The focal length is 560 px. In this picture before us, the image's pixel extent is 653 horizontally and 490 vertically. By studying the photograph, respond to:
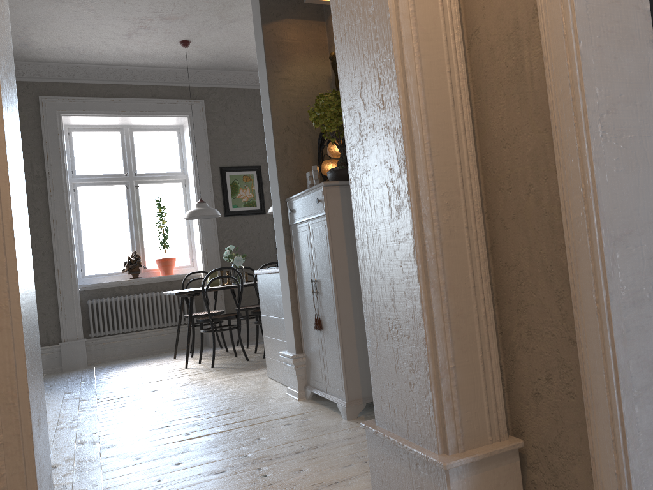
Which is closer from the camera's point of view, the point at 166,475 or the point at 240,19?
the point at 166,475

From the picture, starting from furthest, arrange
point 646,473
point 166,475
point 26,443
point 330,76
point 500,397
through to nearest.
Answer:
1. point 330,76
2. point 166,475
3. point 500,397
4. point 646,473
5. point 26,443

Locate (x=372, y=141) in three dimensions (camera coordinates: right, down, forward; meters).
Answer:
(0.07, -0.31, 1.70)

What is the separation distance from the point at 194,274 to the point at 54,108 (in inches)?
93.3

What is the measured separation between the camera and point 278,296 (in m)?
4.04

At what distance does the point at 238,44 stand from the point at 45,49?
6.30ft

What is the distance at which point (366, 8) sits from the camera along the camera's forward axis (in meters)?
1.66

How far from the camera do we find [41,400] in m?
1.35

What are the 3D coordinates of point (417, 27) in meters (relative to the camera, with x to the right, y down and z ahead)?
(0.18, -0.59, 1.54)

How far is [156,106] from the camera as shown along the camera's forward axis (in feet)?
21.7

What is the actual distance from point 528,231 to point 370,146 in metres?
0.53

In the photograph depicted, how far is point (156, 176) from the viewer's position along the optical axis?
6.94 metres

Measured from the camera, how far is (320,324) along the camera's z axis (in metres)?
3.29

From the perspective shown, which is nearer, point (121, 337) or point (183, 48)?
point (183, 48)

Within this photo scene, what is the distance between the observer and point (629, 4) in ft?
4.38

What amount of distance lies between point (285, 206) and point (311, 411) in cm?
129

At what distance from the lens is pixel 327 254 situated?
313 centimetres

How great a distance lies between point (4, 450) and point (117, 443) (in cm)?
219

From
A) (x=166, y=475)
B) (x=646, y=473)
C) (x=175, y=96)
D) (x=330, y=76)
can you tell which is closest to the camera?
(x=646, y=473)

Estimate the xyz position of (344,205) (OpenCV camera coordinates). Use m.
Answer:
(-0.03, -0.22, 3.13)

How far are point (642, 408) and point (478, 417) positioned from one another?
0.43 meters

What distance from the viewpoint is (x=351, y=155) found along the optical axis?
1.83 metres

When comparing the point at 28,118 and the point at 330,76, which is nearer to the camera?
the point at 330,76
